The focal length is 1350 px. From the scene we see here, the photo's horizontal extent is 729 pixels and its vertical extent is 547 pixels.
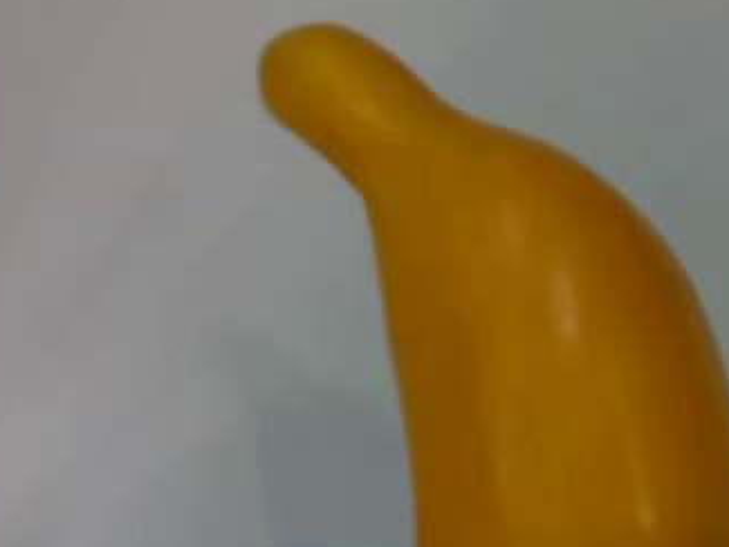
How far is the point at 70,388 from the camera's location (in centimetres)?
34.5

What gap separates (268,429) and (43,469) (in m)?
0.056

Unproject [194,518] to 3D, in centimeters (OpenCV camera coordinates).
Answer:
(-3.9, 5.6, 31.3)

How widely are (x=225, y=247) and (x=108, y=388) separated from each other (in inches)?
1.86

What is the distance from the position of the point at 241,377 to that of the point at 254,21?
122mm

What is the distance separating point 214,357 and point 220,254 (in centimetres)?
3.2

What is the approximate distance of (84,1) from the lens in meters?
0.430

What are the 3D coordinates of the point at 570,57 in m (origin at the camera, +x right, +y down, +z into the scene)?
(0.055, -0.057, 0.364)

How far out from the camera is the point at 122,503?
0.321 metres

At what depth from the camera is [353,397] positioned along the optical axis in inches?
12.60

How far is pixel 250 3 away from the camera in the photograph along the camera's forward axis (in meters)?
0.409

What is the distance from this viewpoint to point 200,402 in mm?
332

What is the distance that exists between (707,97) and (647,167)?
2.6cm

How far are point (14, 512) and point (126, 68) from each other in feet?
0.462

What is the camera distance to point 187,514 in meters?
0.314

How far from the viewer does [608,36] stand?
0.364 m

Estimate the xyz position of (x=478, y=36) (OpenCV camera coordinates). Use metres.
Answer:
(0.031, -0.065, 0.377)

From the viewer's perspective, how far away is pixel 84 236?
37.4cm
